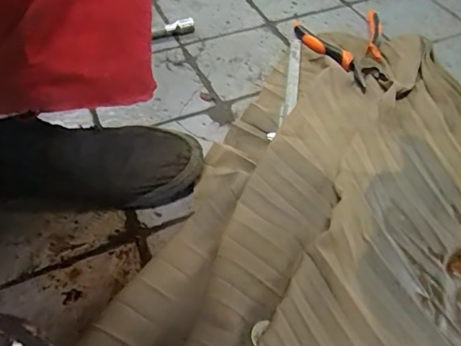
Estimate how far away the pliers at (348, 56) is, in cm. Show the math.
Edge pixels: (295, 37), (381, 24)
Physical size across the view ≈ 13.2 cm
Apparent size = sqrt((381 - 295)^2 + (37 - 24)^2) = 87 px
Focal length ≈ 460 px
Depth = focal length * physical size / apparent size = 460 * 13.2 / 87 = 69.8 cm
